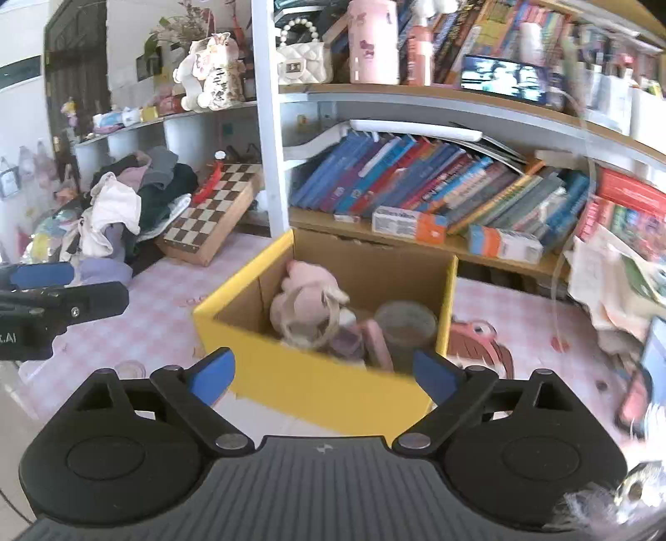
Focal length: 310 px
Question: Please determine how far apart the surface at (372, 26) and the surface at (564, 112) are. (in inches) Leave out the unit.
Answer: 13.6

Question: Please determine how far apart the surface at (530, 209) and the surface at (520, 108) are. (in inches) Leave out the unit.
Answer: 8.1

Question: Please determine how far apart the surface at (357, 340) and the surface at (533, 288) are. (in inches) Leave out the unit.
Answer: 16.5

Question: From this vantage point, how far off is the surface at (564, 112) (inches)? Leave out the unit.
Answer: 13.4

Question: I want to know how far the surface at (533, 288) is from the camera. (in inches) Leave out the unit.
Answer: 20.4

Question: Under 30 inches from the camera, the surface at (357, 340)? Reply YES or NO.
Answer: YES

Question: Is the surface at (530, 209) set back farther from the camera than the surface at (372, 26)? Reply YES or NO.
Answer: YES

